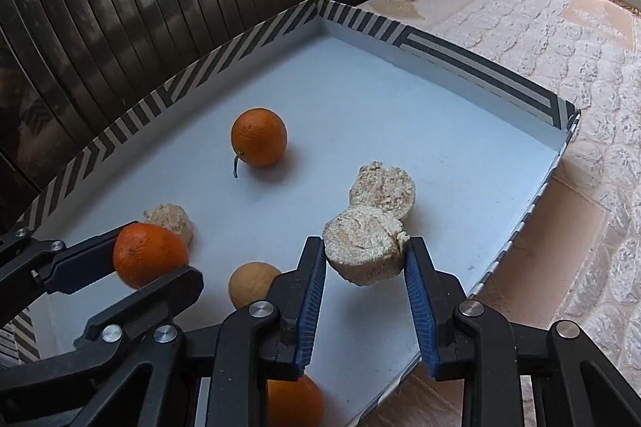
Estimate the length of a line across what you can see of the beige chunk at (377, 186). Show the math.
Actual size ≈ 2.8 cm
Edges: (355, 180), (415, 198)
Apparent size = √((415 - 355)² + (198 - 180)²) = 63 px
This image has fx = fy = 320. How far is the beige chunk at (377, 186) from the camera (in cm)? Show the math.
Depth = focal length · actual size / apparent size = 320 · 2.8 / 63 = 14.2 cm
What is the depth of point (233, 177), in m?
0.181
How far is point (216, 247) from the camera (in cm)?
15.3
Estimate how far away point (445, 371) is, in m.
0.065
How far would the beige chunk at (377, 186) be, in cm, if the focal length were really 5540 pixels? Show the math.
Depth = focal length · actual size / apparent size = 5540 · 2.8 / 63 = 246.2 cm
